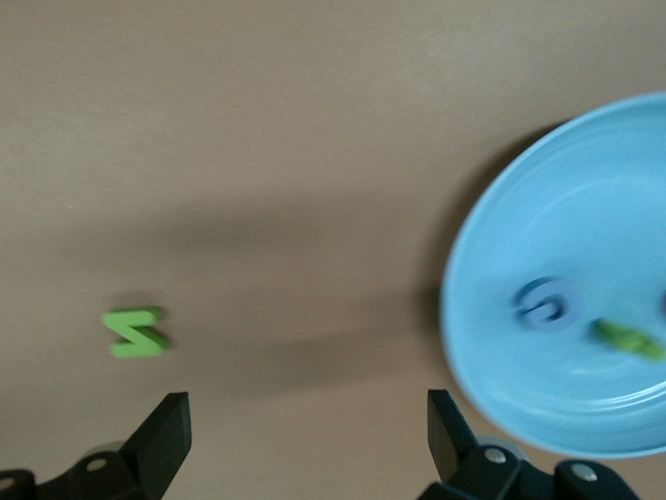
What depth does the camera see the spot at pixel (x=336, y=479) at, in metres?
Roughly 0.273 m.
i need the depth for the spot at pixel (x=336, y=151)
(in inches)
Roughly 8.6 in.
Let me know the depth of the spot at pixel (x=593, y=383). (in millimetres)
Roughly 244 mm.
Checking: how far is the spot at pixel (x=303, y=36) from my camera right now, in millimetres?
Roughly 204 mm.
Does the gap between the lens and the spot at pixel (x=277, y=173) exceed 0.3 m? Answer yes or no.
No.
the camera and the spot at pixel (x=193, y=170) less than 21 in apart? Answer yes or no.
Yes.
